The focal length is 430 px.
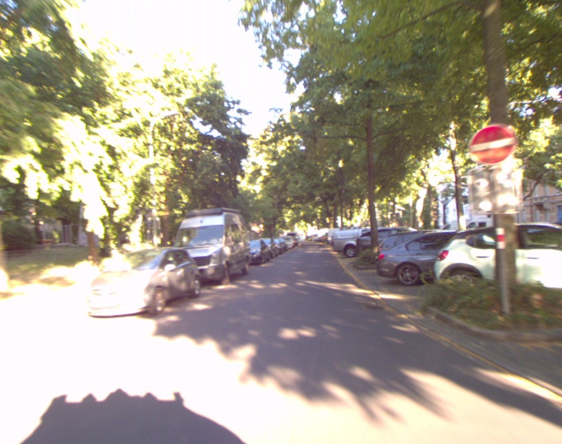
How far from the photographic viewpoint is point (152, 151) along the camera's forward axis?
68.7 feet

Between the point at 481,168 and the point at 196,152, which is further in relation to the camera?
the point at 196,152

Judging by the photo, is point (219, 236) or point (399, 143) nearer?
point (219, 236)

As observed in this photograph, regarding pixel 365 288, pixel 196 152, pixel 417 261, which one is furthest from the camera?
pixel 196 152

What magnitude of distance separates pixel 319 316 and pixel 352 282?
19.6 feet

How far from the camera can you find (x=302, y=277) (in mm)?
16728

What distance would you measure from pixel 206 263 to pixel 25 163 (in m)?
6.19

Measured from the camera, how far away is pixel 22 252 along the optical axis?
78.9 ft

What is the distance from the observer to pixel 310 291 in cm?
1298

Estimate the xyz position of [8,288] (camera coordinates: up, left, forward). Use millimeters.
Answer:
(-1845, 7668, 11100)

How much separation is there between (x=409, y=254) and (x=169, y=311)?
6.68m

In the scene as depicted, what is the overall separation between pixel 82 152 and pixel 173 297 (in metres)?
5.73

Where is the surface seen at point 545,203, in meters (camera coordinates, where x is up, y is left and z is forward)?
(2.48, -36.91, 64.89)

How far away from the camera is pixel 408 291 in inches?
466

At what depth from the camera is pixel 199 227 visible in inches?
596

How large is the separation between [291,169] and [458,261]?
22.7 meters

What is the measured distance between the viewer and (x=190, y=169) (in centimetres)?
2227

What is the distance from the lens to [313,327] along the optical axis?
782 cm

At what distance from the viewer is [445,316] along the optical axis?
746 centimetres

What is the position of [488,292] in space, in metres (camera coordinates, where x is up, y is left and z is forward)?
(-1.15, -3.27, 7.15)

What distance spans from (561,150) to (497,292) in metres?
48.0

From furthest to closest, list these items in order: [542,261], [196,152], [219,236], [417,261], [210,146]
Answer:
[196,152] > [210,146] > [219,236] > [417,261] > [542,261]

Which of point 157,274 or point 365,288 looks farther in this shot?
point 365,288
